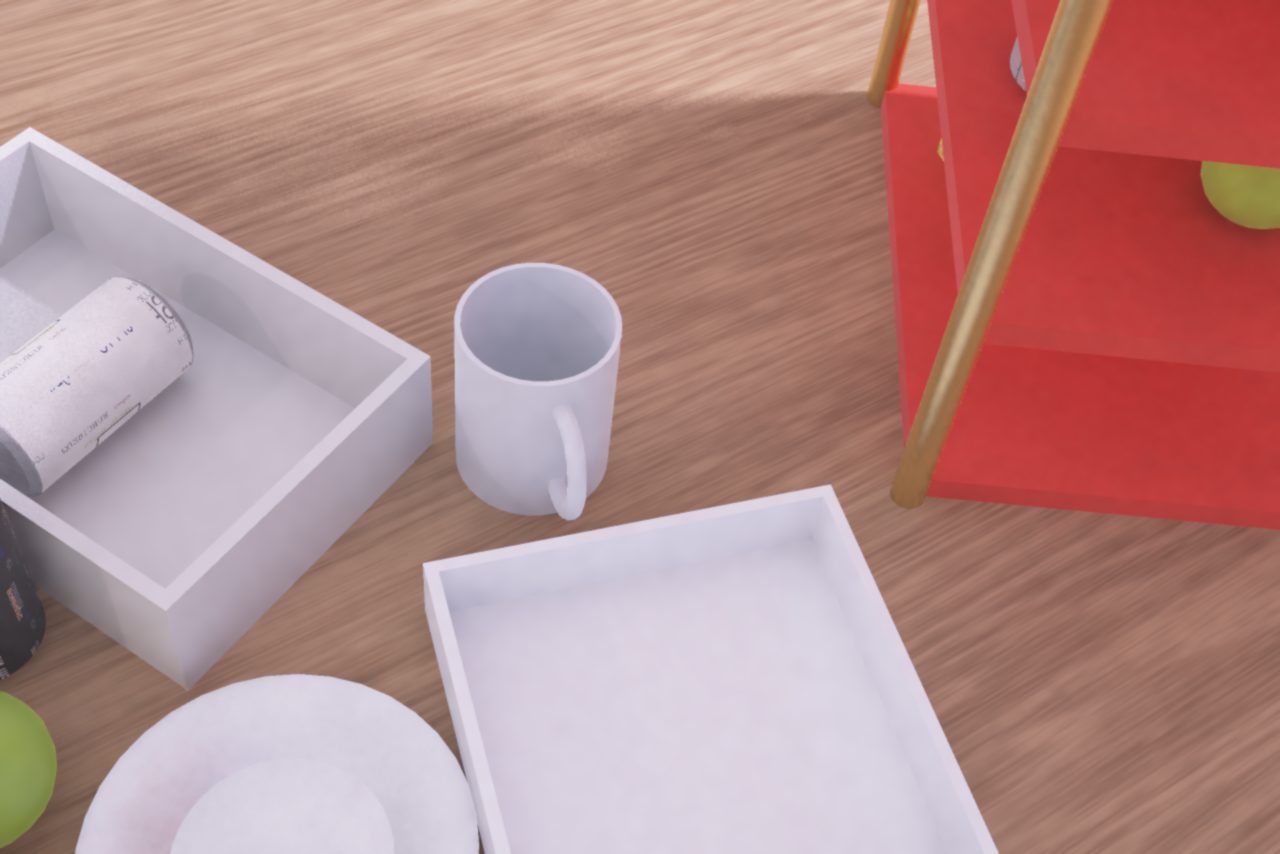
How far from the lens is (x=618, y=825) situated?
761mm

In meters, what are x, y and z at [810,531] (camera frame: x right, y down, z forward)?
(0.095, 0.058, 0.872)

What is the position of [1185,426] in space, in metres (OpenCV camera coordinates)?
(0.327, 0.000, 0.939)

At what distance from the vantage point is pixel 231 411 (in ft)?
2.957

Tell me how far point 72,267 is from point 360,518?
0.862 ft

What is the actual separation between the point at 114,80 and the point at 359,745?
1.804 feet

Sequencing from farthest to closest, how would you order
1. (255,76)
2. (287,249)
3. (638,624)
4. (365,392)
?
(255,76) > (287,249) > (365,392) > (638,624)

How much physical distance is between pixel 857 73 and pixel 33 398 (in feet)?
2.078

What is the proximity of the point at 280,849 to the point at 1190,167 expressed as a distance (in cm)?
61.0

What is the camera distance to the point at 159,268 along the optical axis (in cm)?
93.5

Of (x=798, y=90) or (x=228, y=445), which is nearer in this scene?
(x=228, y=445)

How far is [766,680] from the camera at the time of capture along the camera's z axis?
0.819 metres

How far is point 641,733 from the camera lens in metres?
0.793

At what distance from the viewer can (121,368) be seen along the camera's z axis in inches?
33.32

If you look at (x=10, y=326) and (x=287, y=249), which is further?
(x=287, y=249)

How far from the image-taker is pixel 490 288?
842mm

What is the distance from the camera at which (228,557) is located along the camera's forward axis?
0.759m
